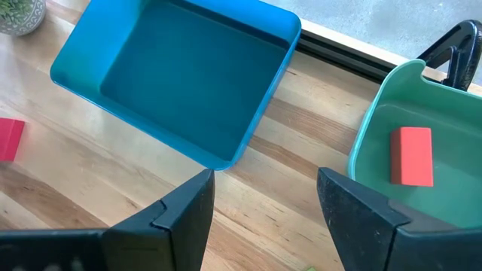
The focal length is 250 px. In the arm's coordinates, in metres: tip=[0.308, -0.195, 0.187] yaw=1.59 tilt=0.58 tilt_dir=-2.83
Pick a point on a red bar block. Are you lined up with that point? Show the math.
Red bar block: at (410, 138)
Where the gripper would land: (283, 182)
Error right in the picture: about 0.135 m
Error up in the picture: about 0.044 m
Picture right, in the arm's axes = (cos(yaw), sin(yaw)) = (cos(1.59), sin(1.59)) = (-0.019, 1.000)
Picture up, in the arm's axes = (-sin(yaw), cos(yaw)) = (-1.000, -0.019)
Move = error right * picture right + error up * picture up = 0.135 * (-0.019, 1.000) + 0.044 * (-1.000, -0.019) = (-0.047, 0.134) m
Goal = tip + move = (0.308, -0.195) + (-0.047, 0.134) = (0.261, -0.061) m
Length of the move = sqrt((-0.047)^2 + 0.134^2) = 0.142 m
Lined up (within 0.02 m)? 0.142 >= 0.02, so no
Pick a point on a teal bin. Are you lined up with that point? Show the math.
Teal bin: at (417, 102)
Where the gripper would land: (283, 182)
Error right in the picture: about 0.156 m
Error up in the picture: about 0.090 m
Picture right, in the arm's axes = (cos(yaw), sin(yaw)) = (cos(1.59), sin(1.59)) = (-0.019, 1.000)
Picture up, in the arm's axes = (-sin(yaw), cos(yaw)) = (-1.000, -0.019)
Move = error right * picture right + error up * picture up = 0.156 * (-0.019, 1.000) + 0.090 * (-1.000, -0.019) = (-0.093, 0.154) m
Goal = tip + move = (0.308, -0.195) + (-0.093, 0.154) = (0.215, -0.041) m
Length of the move = sqrt((-0.093)^2 + 0.154^2) = 0.180 m
Lined up (within 0.02 m)? 0.180 >= 0.02, so no
